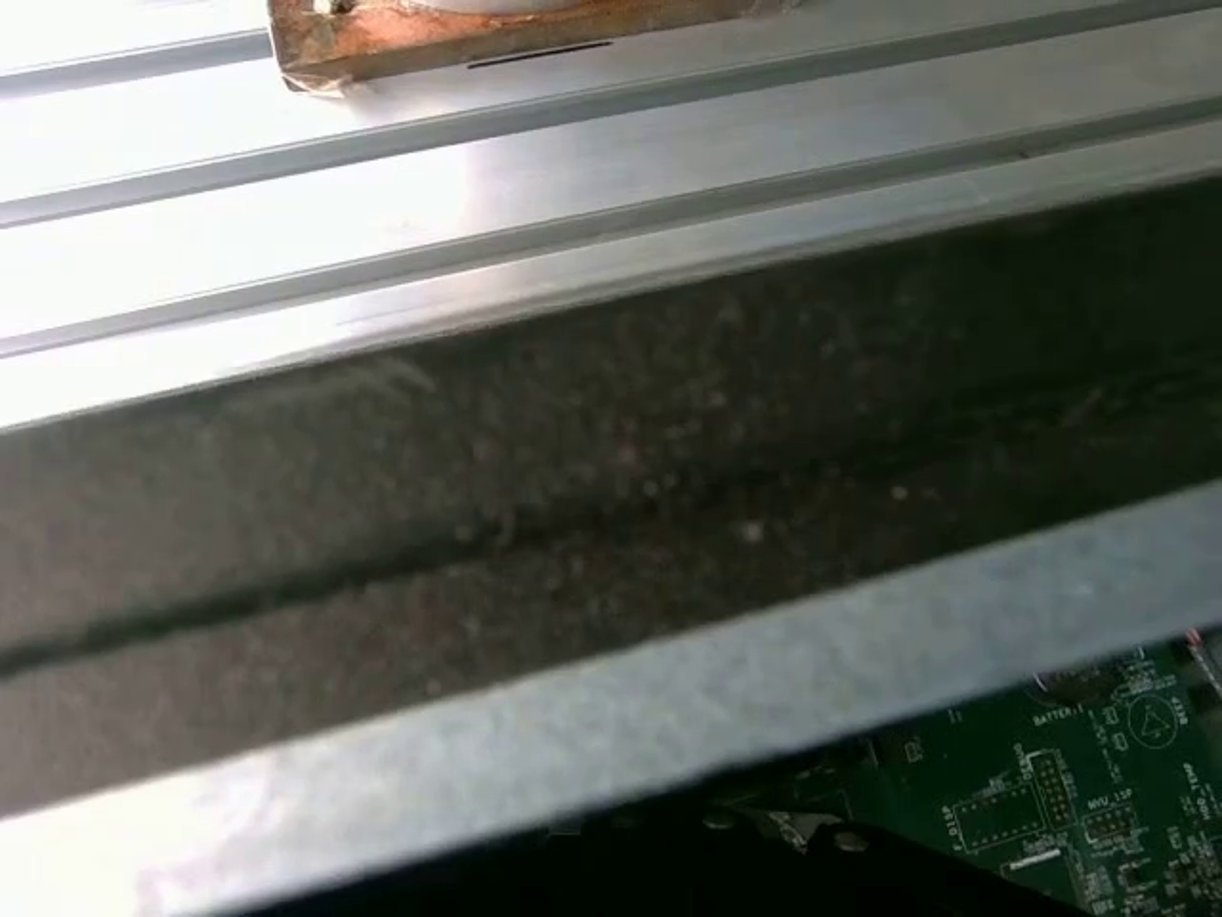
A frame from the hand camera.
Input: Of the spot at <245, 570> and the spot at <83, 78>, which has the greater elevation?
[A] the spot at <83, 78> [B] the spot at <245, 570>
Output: [B]
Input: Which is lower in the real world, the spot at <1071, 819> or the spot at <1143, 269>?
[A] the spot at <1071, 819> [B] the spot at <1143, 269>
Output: [A]
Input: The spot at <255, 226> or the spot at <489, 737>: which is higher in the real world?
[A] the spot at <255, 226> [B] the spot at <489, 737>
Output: [B]
